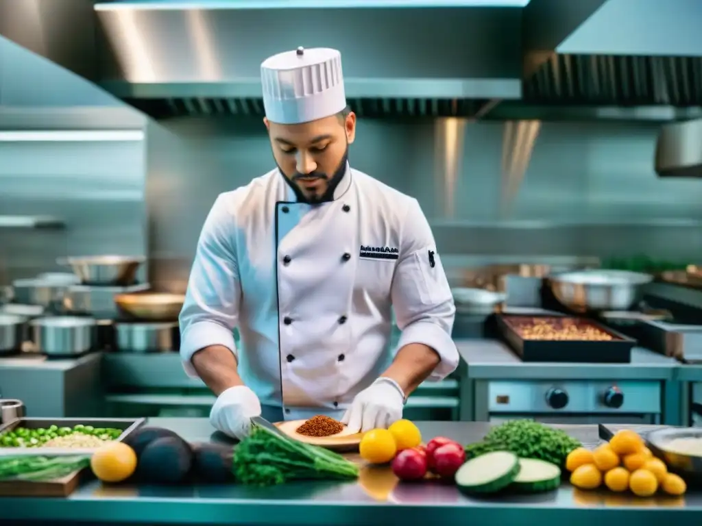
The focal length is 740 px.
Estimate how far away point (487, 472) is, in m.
1.46
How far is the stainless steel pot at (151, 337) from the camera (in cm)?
358.6
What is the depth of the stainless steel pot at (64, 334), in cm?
340.0
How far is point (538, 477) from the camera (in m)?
1.49
